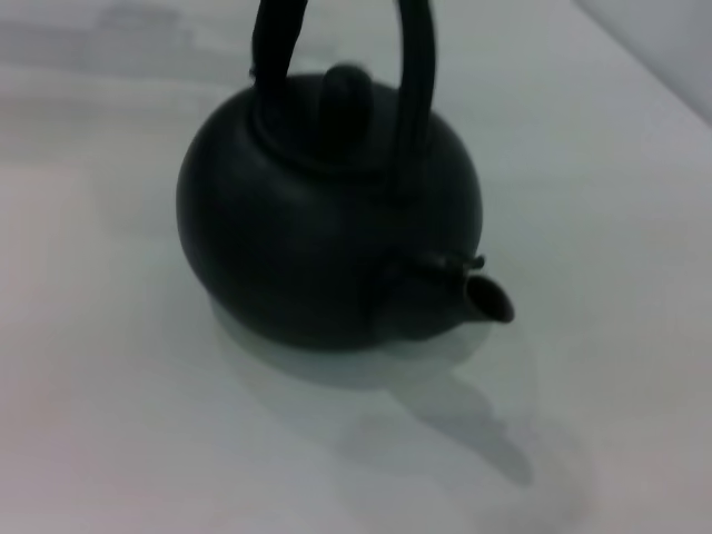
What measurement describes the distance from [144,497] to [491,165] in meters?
0.277

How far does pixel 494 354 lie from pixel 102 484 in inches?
6.68

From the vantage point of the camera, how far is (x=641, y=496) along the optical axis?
0.264 meters

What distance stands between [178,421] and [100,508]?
0.135 ft

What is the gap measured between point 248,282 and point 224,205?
0.030 m

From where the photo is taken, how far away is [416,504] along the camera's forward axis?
0.820ft

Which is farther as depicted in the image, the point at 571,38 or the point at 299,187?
the point at 571,38

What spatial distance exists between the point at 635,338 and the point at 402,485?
144mm

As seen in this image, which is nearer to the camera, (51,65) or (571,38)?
(51,65)

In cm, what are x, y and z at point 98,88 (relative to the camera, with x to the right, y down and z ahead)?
(-16.2, -11.0, 41.5)

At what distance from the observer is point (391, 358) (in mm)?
297

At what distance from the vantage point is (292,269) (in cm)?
24.1

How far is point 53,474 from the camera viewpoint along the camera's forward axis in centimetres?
24.0

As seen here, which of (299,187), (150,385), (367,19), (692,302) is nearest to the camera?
(299,187)

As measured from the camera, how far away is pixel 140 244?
32.7cm

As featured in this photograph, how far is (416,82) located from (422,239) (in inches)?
2.19

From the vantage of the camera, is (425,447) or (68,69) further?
(68,69)

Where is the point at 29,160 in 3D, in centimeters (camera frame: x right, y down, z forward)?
(-17.6, -5.7, 35.8)

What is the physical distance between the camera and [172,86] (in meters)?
0.430

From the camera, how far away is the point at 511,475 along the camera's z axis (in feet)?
0.864

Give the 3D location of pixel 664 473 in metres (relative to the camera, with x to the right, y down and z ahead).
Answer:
(0.121, 0.082, 0.273)

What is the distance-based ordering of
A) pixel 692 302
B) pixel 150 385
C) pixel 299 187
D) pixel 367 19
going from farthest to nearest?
pixel 367 19, pixel 692 302, pixel 150 385, pixel 299 187

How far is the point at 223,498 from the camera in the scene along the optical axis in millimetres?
242
